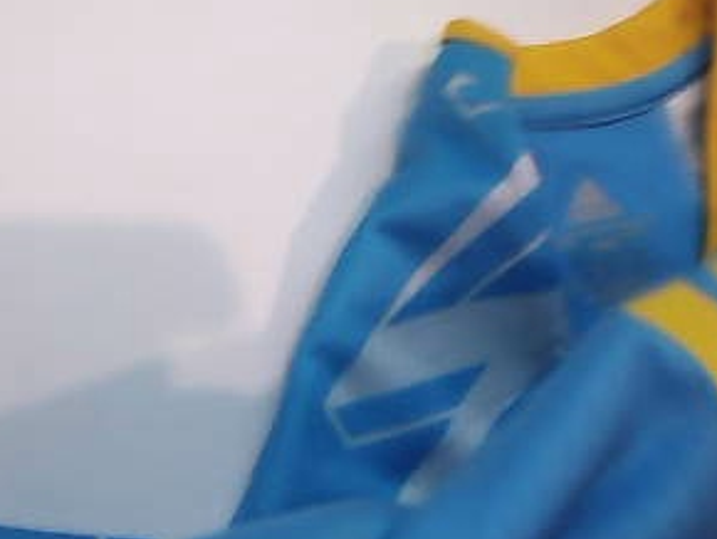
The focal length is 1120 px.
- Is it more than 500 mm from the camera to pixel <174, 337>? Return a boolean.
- false
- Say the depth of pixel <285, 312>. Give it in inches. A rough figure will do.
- Pixel <285, 312> sits about 11 in away.
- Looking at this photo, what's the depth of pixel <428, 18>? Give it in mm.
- It's about 321 mm away.
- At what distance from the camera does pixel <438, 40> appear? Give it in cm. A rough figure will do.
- 32 cm.
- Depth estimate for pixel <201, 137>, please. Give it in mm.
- Roughly 280 mm from the viewpoint.
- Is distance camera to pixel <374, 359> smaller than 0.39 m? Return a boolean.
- true
